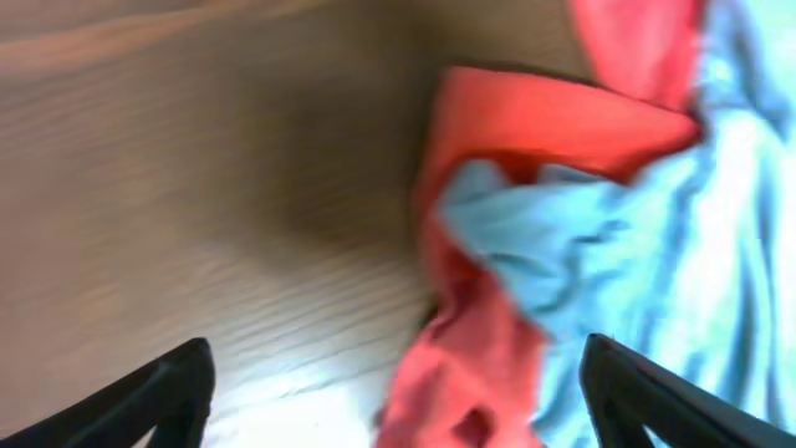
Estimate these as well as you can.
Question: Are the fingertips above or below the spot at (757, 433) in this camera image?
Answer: above

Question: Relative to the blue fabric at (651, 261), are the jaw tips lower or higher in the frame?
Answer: lower

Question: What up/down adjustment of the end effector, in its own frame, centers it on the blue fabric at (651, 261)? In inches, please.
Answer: down 0.8 inches

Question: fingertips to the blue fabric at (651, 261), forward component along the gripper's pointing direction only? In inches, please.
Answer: about 3.5 inches

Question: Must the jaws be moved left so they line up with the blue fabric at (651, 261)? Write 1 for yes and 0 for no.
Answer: 0

